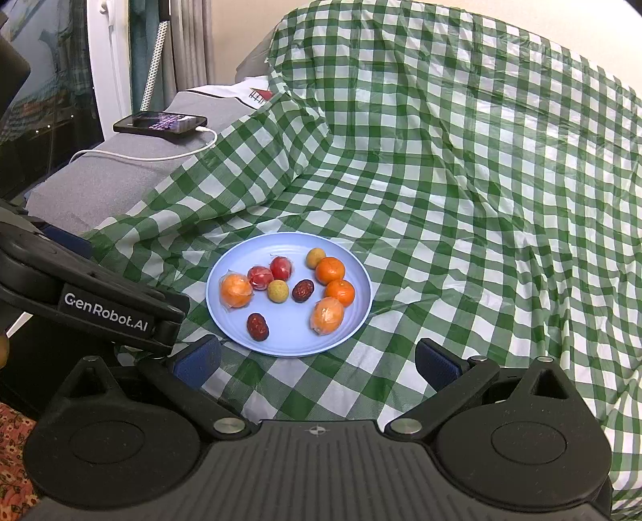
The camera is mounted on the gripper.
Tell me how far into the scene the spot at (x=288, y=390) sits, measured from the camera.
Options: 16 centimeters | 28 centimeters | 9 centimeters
28 centimeters
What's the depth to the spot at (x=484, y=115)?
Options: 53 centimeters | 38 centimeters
53 centimeters
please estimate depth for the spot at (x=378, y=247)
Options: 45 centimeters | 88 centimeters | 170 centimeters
45 centimeters
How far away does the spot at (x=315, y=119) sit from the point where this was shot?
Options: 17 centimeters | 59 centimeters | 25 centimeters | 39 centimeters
59 centimeters
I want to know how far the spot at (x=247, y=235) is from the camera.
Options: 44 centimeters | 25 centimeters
44 centimeters
